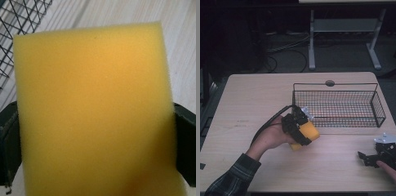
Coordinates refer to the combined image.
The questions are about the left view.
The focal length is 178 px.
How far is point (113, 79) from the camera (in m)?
0.077
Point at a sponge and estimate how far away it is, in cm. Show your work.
Location: (91, 110)
Endpoints: (19, 122), (172, 108)
Size in the image = √((172 - 19)² + (122 - 108)²) = 154 px
Physical size ≈ 6.9 cm
Distance from the camera = focal length × physical size / size in the image = 178 × 6.9 / 154 = 8.0 cm
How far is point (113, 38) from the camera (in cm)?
7.7
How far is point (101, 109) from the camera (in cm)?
7.6
